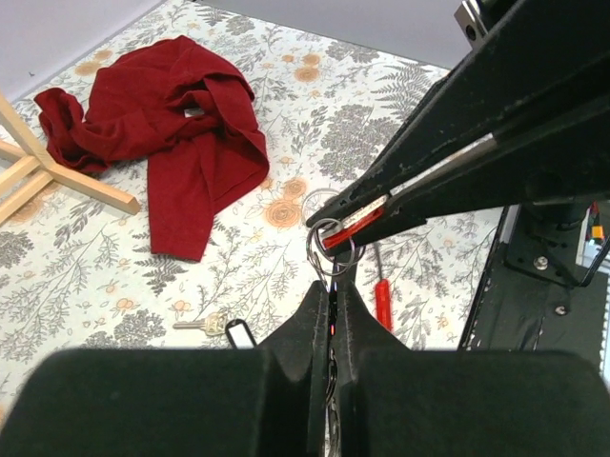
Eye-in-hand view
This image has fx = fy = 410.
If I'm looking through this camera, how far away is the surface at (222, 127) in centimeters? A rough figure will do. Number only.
56

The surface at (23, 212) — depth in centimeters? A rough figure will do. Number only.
52

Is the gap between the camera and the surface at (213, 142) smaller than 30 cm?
no

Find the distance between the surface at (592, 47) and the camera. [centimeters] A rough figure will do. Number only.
7

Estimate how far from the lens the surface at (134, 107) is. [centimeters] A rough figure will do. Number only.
57

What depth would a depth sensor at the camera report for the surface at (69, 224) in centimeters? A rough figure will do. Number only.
50

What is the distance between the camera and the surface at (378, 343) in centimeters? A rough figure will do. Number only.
9

